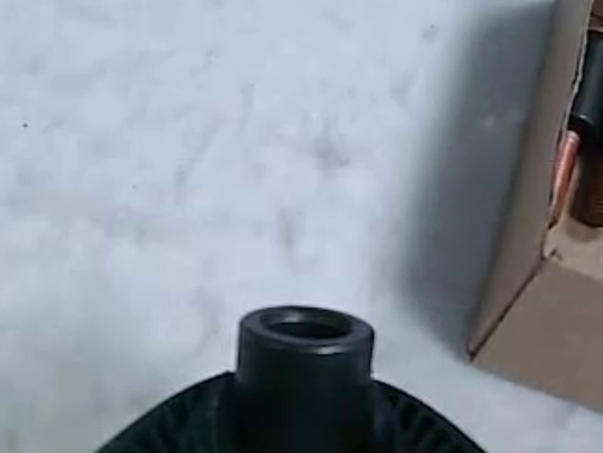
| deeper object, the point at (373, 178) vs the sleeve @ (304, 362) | the point at (373, 178) |
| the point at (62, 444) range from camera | 189 millimetres |
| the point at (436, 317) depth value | 216 millimetres |
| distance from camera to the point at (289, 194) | 233 millimetres |
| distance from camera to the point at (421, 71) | 265 millimetres |
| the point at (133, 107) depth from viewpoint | 245 millimetres |
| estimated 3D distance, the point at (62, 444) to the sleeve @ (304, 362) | 92 millimetres |
